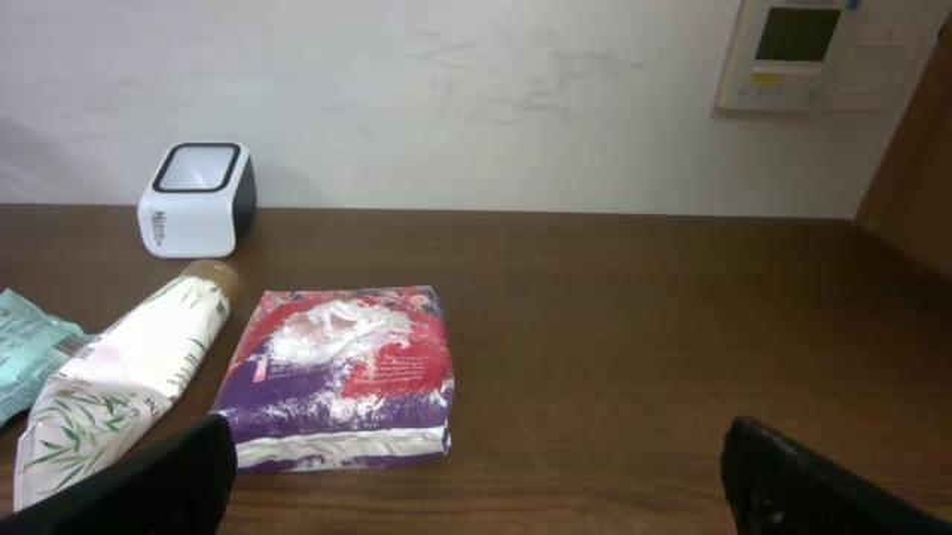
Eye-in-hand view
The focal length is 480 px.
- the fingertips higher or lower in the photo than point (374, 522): Higher
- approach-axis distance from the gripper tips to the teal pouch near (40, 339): 0.193 m
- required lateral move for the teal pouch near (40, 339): Left
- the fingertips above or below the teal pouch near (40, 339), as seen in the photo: Below
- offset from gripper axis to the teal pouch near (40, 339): Left 0.285 m and down 0.104 m
